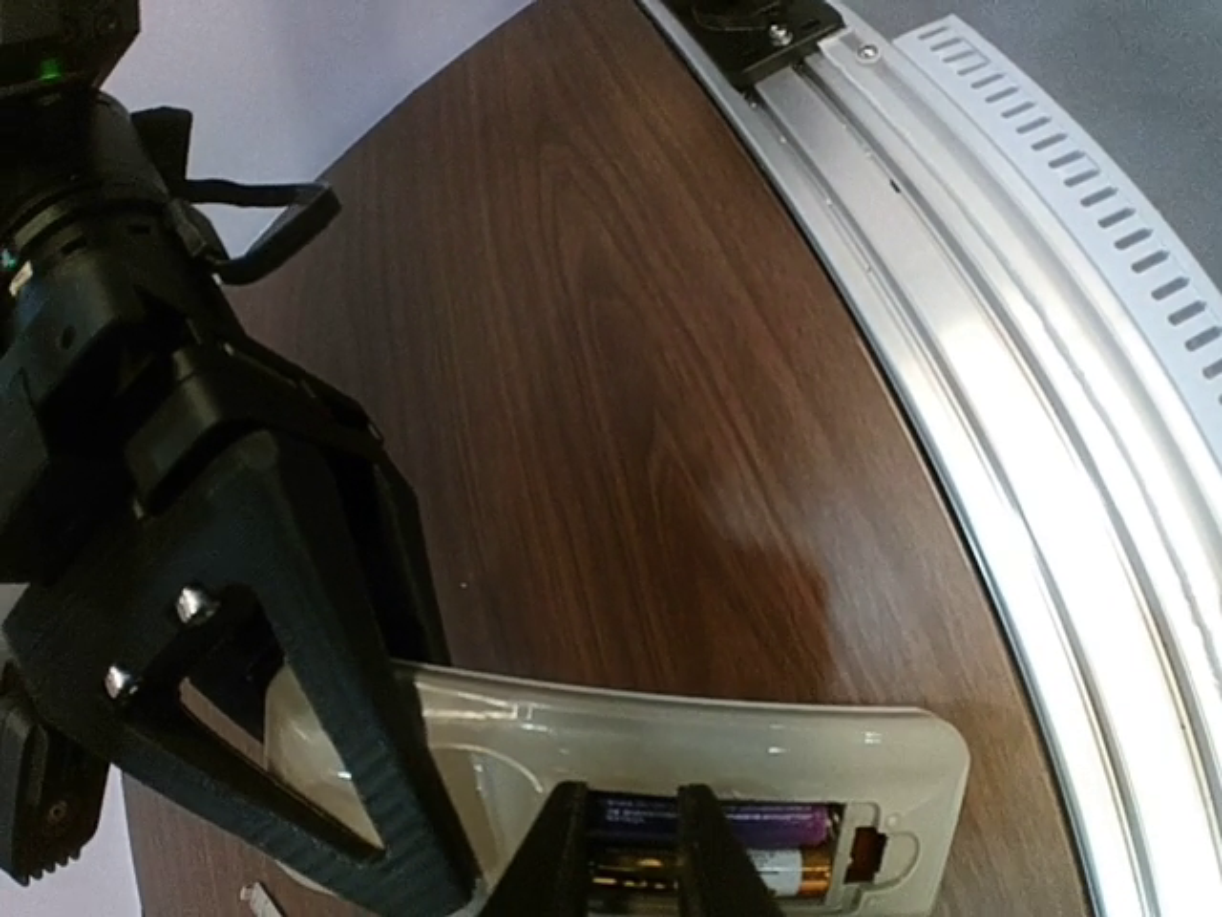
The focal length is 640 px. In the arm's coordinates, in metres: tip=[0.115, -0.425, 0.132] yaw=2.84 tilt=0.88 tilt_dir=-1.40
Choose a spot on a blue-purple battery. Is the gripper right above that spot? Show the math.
Blue-purple battery: pixel (621, 816)
Going straight down, the gripper lands at: (634, 811)
Gap right in the picture ≈ -0.002 m
Gap up in the picture ≈ -0.001 m
Picture right, in the arm's axes = (cos(yaw), sin(yaw)) = (cos(2.84), sin(2.84)) = (-0.955, 0.297)
Picture up, in the arm's axes = (-sin(yaw), cos(yaw)) = (-0.297, -0.955)
Move = gap right · picture right + gap up · picture up = -0.002 · (-0.955, 0.297) + (-0.001) · (-0.297, -0.955) = (0.002, 0.000) m
New position = tip + move = (0.115, -0.425) + (0.002, 0.000) = (0.117, -0.425) m
Distance to move = √(0.002² + 0.000²) = 0.002 m
Lined up (within 0.02 m)? 0.002 < 0.02, so yes
